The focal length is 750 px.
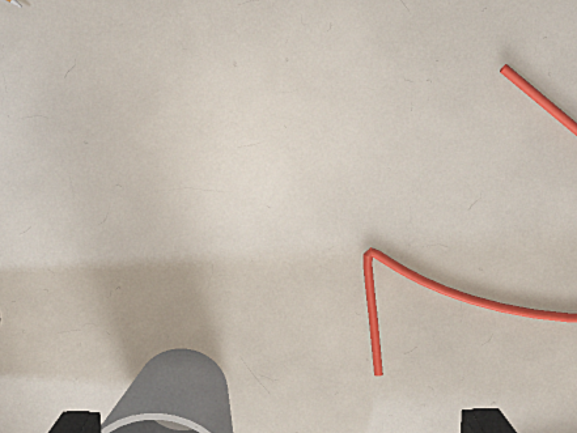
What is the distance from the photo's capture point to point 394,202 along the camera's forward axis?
1.265 feet

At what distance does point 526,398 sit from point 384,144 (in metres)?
0.164

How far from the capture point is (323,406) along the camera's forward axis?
1.358 feet

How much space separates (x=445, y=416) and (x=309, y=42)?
0.217 m

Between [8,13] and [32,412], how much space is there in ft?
0.705

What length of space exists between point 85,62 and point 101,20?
2.2cm

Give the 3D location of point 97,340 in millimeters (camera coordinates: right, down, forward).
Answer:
(-104, 68, 403)

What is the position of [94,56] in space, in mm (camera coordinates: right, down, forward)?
(-95, -79, 365)

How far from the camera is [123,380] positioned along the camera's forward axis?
1.340 feet

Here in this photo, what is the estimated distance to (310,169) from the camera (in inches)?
14.99

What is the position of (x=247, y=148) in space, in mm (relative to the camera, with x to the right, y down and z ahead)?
(-21, -34, 378)

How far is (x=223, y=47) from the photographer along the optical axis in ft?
1.198

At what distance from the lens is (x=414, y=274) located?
0.391m

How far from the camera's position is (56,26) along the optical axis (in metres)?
0.361

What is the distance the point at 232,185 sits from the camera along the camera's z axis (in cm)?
38.2

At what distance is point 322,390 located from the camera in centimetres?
41.2
